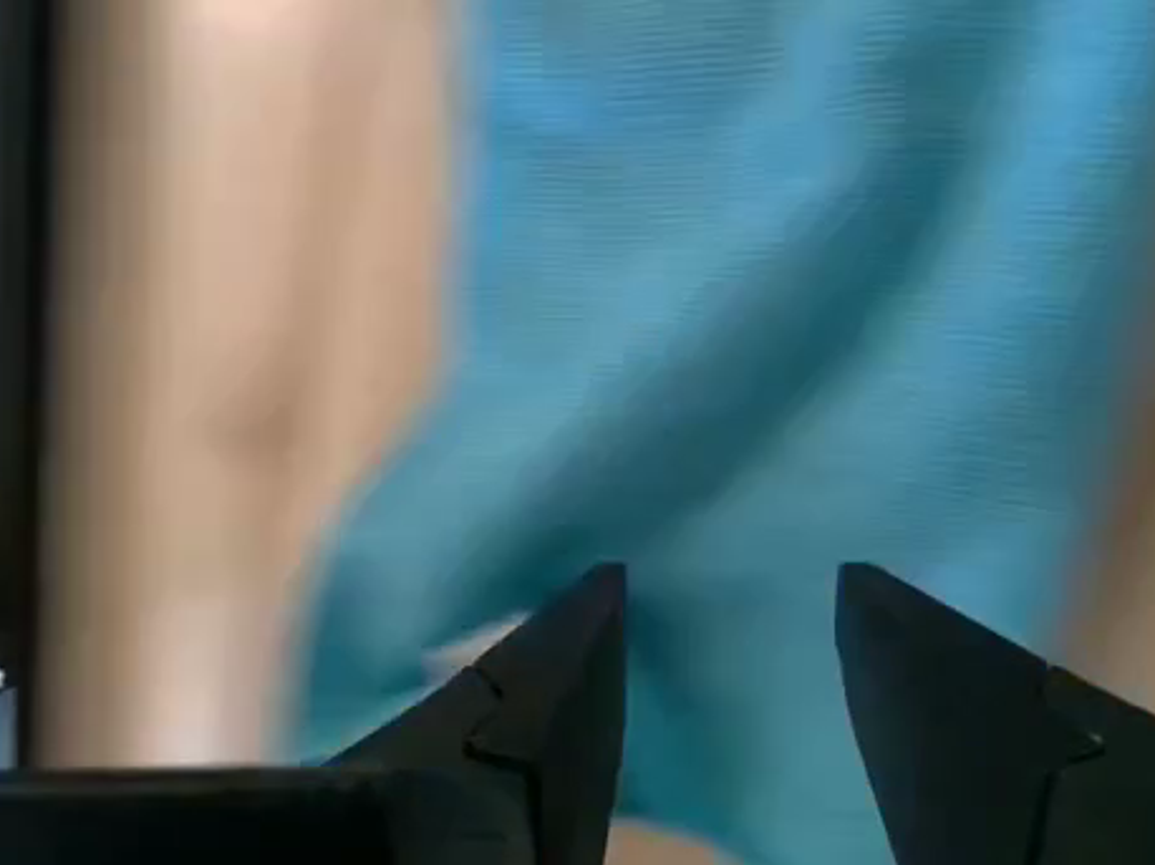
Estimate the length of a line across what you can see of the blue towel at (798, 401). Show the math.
Physical span ~ 13.8 cm
Endpoints: (448, 311), (1105, 481)
Apparent span = sqrt((1105 - 448)**2 + (481 - 311)**2) = 679 px
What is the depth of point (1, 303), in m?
0.24
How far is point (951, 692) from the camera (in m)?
0.07
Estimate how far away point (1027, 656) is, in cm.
7.7
